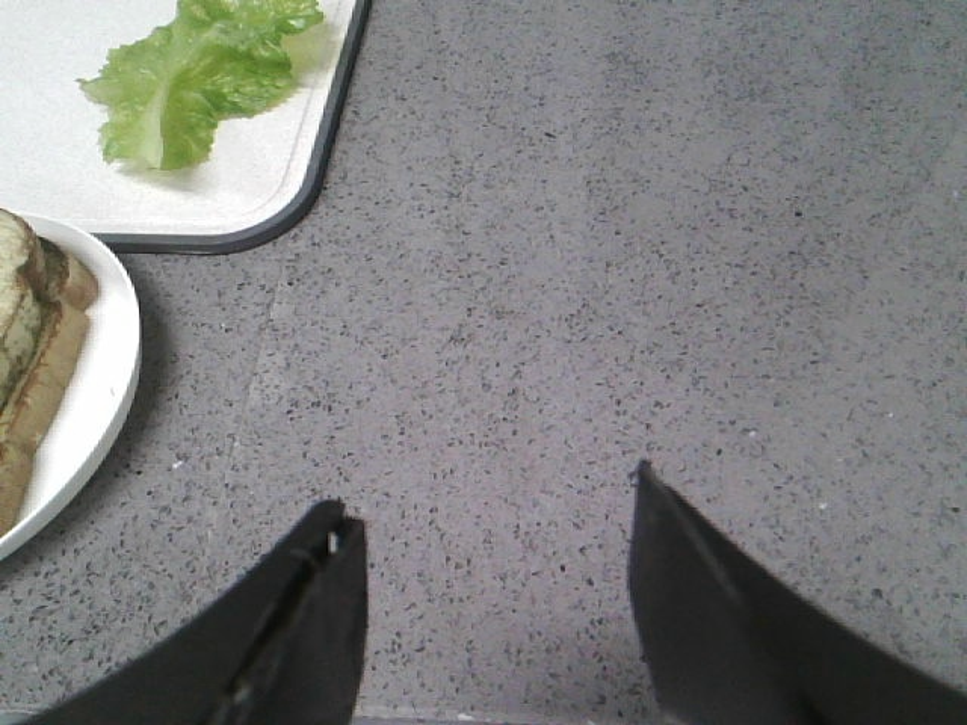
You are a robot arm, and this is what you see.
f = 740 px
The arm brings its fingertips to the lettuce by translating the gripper 14.4 centimeters left, 7.1 centimeters up and 32.6 centimeters forward.
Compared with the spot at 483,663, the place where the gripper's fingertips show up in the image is higher.
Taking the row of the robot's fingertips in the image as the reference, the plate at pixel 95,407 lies above it.
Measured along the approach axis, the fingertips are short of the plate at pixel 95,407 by 17.4 centimeters.
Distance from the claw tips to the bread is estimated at 27.3 centimeters.
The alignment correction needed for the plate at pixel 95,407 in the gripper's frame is 15.8 centimeters left and 5.8 centimeters down.
